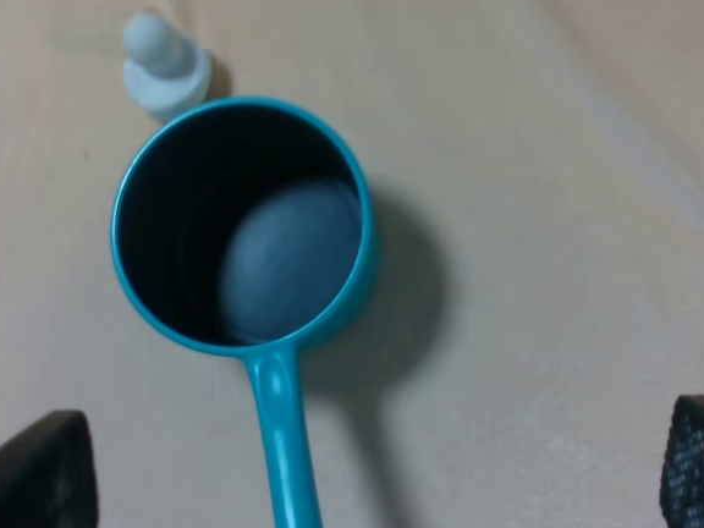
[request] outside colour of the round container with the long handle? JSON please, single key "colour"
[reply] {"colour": "teal blue"}
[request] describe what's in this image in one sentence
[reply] A round, long-handled container with a dark inside sits on a pale surface next to a small light-coloured peg-like object, with dark gripper fingertips at the lower left and right edges.
[request] Say the depth of the handle near (286, 458). Answer in meters. Just the number.
[reply] 0.271
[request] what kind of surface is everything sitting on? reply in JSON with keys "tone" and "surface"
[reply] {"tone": "light beige", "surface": "smooth and flat"}
